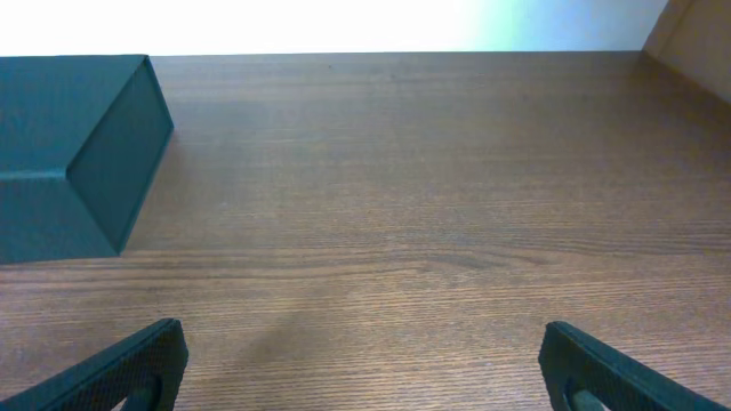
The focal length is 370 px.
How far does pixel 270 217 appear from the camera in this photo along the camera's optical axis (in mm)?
318

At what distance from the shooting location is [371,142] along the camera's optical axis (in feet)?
1.329

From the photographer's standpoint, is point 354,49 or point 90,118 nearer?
point 90,118

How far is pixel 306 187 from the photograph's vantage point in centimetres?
34.8

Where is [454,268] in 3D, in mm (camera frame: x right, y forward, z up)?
(71, 286, -50)

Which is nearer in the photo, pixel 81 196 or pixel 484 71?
pixel 81 196

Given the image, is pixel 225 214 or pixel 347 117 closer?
pixel 225 214

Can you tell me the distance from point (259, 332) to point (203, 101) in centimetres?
33.2

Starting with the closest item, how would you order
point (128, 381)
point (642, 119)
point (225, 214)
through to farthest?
point (128, 381)
point (225, 214)
point (642, 119)

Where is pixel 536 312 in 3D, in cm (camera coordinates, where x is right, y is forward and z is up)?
(12.3, 26.0, -7.6)

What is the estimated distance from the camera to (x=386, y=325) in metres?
0.250

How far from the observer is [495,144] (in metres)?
0.411

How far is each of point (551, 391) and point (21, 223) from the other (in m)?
0.321

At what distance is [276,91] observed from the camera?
0.481 metres

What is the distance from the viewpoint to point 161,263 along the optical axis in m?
0.281

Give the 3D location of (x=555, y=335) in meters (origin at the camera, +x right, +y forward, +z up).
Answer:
(0.046, 0.088, -0.031)

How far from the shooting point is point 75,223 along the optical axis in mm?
254

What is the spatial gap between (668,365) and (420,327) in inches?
6.25

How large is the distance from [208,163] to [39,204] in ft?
0.485

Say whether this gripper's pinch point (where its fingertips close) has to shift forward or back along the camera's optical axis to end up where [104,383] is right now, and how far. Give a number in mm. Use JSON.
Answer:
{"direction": "back", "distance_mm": 28}

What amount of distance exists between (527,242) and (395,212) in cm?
11.2

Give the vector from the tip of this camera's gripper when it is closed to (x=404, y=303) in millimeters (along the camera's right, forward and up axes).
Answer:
(30, 168, -35)

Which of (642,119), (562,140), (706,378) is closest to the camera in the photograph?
(706,378)

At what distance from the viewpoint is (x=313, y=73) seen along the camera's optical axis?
0.525 metres

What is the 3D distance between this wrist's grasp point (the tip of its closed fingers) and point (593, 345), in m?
0.052

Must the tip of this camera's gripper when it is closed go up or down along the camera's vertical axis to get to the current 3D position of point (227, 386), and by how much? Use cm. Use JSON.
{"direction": "down", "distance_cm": 7.3}

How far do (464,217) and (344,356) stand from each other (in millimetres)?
161
